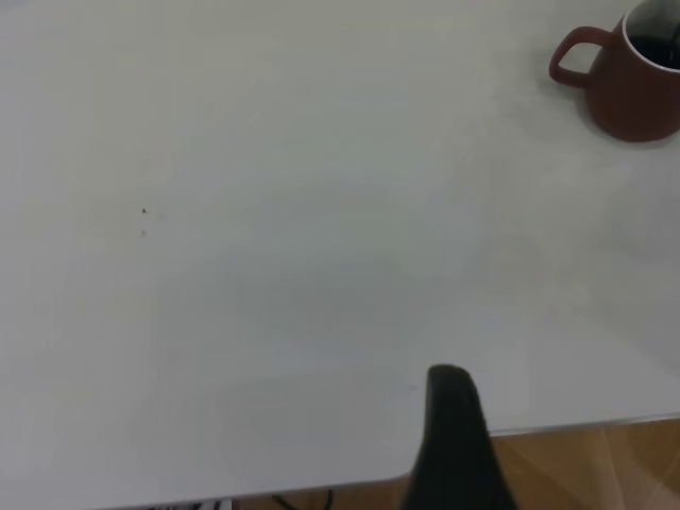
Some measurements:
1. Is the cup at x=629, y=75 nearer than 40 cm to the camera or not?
No
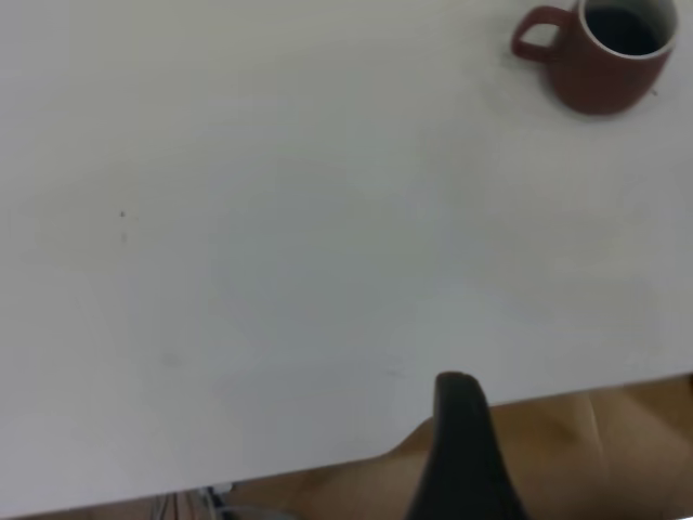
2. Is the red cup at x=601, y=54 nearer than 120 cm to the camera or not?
Yes
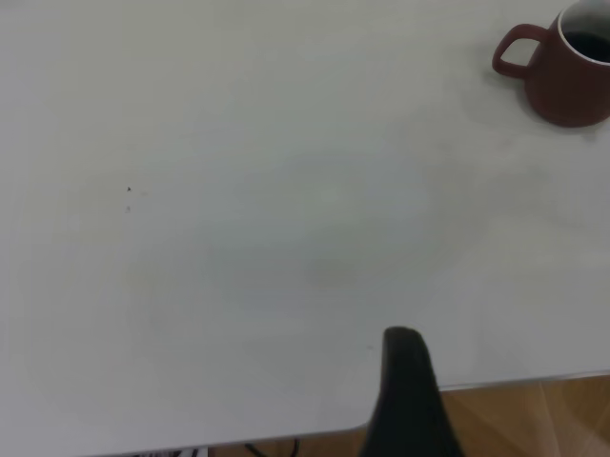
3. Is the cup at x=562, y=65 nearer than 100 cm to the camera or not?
Yes
